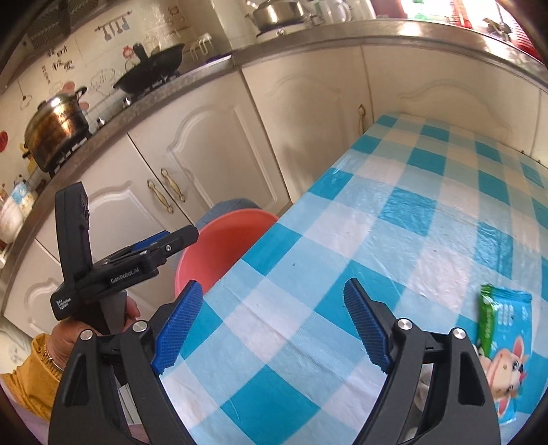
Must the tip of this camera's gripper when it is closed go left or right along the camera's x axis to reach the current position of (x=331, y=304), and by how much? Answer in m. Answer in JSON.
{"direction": "right", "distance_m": 0.043}

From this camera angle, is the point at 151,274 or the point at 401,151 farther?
the point at 401,151

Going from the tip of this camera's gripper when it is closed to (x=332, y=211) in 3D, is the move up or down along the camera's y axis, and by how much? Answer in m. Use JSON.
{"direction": "up", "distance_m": 0.053}

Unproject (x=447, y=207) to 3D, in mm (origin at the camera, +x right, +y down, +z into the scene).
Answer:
(189, -21, 174)

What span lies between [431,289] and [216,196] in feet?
2.23

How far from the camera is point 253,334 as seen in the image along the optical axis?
0.16 m

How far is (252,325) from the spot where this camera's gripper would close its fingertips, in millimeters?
61

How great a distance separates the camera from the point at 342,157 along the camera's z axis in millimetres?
286

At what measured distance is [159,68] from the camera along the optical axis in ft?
1.64

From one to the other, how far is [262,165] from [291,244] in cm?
64.5

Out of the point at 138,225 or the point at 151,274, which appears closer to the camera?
the point at 151,274

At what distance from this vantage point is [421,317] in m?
0.12

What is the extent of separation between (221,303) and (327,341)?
0.10 metres

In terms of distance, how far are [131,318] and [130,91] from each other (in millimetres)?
825

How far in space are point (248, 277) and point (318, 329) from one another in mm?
84

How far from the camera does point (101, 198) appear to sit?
0.43 metres

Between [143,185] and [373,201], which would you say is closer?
[373,201]

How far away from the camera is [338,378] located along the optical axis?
11.6 cm

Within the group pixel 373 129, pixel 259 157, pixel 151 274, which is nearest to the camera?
pixel 151 274

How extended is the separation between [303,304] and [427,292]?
0.10 metres

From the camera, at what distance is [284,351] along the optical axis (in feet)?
0.46

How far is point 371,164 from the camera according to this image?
0.26 metres

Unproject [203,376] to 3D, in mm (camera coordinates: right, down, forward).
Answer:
(-61, 127, 140)

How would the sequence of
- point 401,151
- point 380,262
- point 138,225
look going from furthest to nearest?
point 138,225, point 401,151, point 380,262

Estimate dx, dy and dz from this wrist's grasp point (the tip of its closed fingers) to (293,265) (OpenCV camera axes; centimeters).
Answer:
(1.6, -0.1, 6.3)

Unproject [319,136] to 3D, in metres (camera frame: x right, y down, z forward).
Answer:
(0.134, -0.272, 0.586)

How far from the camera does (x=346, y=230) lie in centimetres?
20.0
